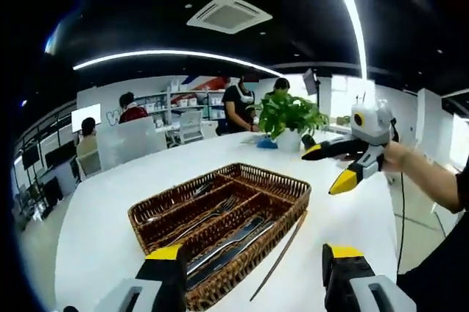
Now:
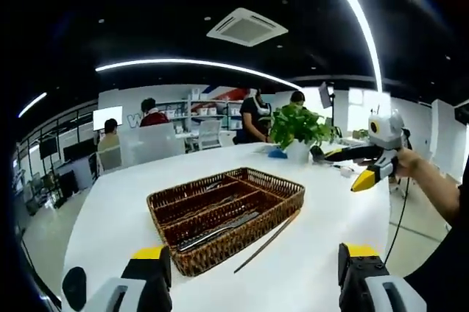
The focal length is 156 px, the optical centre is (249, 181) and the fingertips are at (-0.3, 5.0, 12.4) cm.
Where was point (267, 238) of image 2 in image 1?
[279, 250]
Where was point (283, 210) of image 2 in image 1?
[292, 215]
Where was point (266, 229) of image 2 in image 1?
[276, 240]
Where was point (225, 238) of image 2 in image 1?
[236, 265]
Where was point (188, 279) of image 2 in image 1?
out of view
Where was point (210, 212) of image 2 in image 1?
[209, 227]
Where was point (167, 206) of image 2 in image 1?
[153, 221]
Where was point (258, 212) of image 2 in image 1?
[261, 218]
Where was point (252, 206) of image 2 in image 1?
[253, 211]
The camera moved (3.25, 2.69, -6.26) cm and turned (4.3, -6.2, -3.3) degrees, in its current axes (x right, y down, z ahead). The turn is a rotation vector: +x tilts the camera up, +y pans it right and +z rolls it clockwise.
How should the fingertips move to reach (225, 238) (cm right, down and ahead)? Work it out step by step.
Match in image 1: (236, 265)
Lens distortion: too large to triangulate
Depth ≈ 22.5 cm
Right of the camera ≈ -3.6 cm
Down from the camera ≈ 8.8 cm
From the fingertips = (right, down, depth) - fingertips = (-3.6, 8.8, 22.5) - (-0.3, 5.0, 12.4) = (-3.3, 3.8, 10.1) cm
Would closing now pinch that exact spot? no
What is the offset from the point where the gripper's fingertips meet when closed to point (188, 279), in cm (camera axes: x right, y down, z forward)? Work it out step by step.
Match in image 1: out of view, so can't triangulate
Depth ≈ 19.7 cm
Right of the camera ≈ -9.7 cm
Down from the camera ≈ 15.6 cm
From the fingertips = (right, down, depth) - fingertips = (-9.7, 15.6, 19.7) - (-0.3, 5.0, 12.4) = (-9.4, 10.6, 7.3) cm
Would closing now pinch that exact spot? no
